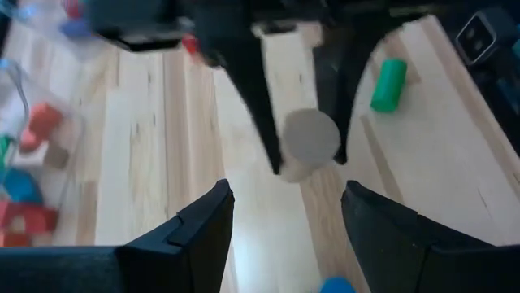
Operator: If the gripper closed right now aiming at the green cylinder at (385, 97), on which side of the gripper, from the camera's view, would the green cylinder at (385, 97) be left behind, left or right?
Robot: right
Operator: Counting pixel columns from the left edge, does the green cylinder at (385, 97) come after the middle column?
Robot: yes
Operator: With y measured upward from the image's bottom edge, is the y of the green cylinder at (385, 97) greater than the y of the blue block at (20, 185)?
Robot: yes
